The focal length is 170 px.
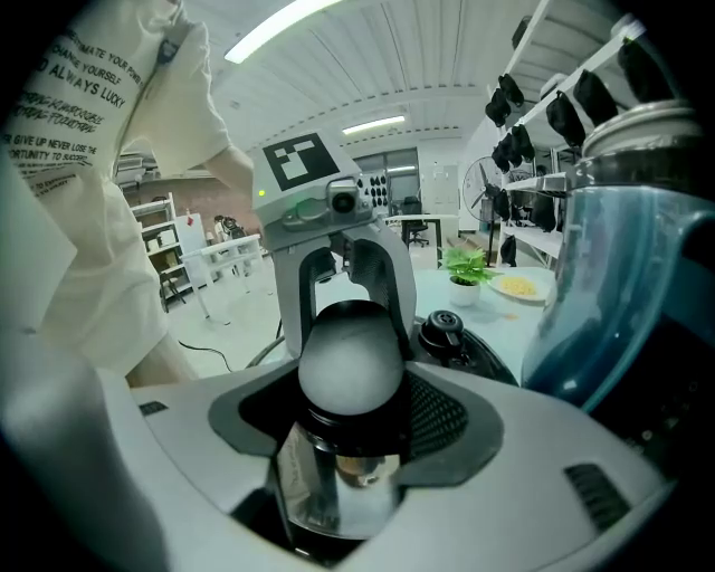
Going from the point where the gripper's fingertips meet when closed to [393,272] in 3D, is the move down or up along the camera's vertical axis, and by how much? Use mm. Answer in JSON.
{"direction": "up", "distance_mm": 61}

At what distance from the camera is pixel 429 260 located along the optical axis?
272.5 centimetres

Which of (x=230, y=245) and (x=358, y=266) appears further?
(x=230, y=245)

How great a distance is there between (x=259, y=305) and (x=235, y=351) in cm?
77.4

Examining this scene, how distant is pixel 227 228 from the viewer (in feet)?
7.433

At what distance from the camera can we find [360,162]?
4248 millimetres

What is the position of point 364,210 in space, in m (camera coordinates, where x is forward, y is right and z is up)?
(0.139, 0.009, 0.061)

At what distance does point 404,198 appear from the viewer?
3.807 m

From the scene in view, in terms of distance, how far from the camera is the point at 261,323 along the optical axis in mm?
1507

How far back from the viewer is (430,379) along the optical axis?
62mm

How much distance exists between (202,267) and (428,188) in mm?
4501

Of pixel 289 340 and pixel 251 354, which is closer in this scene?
pixel 289 340

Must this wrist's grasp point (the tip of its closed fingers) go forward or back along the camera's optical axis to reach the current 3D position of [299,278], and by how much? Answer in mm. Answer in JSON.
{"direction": "forward", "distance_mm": 21}

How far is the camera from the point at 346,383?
0.071 metres

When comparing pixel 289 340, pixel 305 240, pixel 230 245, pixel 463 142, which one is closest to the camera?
pixel 289 340

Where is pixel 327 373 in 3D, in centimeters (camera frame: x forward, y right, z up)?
(7.5, -1.3, -4.4)

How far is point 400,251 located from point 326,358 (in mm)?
101

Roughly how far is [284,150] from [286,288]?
0.394 feet

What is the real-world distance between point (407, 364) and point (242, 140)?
4.683 meters

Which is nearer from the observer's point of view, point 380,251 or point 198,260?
point 380,251

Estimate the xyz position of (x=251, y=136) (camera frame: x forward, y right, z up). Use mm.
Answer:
(2608, -2172, 3097)

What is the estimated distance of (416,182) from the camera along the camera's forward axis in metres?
3.868

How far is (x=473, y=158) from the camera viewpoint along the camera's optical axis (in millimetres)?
2874

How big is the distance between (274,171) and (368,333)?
14.3 centimetres

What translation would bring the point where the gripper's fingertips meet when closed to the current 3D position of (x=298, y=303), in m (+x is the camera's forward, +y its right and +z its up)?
(0.015, -0.034, 0.037)

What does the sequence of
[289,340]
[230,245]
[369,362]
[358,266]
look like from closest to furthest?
1. [369,362]
2. [289,340]
3. [358,266]
4. [230,245]

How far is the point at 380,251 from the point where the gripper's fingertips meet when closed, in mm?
91
